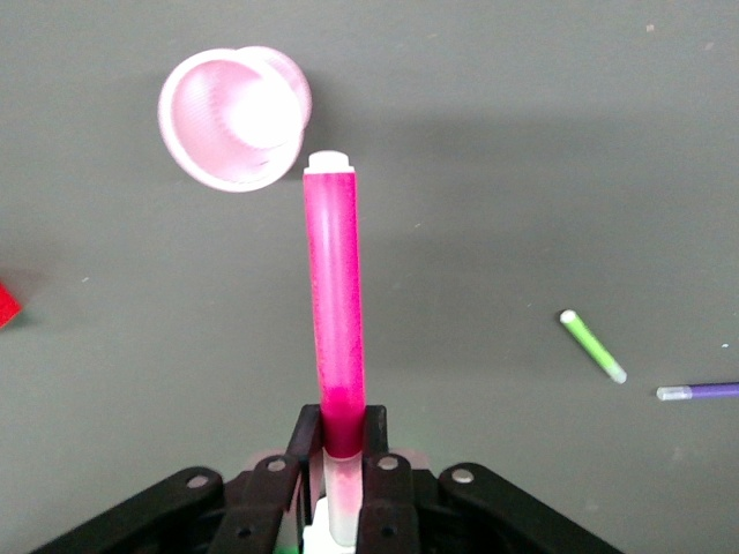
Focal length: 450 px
Prompt: Does the gap between the lens and the point at [532, 146] exceed 30 cm? Return a boolean.
Response: True

Prompt: Could you estimate how far the point at [522, 313] is from the camera? Report lengths in cm. Number only.
Response: 49.6

Prompt: I need the actual distance from the point at [124, 157] to the point at [532, 146], not the on-screen one. Report lengths in cm. Number only.
Response: 36.9

Prompt: In this picture, how far from the camera is the point at [388, 488]? Report lengths in cm. Number only.
Response: 10.7

Prompt: So how far away from us is the point at [718, 231] in this picture? Report lengths in cm. Number only.
Response: 44.9

Prompt: how far away is the point at [431, 382] from the camera in this shot
Report lengths in cm. Number only.
Response: 54.7

Prompt: Estimate the distance from the camera to the point at [124, 157]. Report lengths in cm. Number only.
Response: 40.0

Prompt: Give the 3D distance separating the point at [522, 313] and the point at [431, 382]. Report lengths in cm. Number only.
Response: 13.9

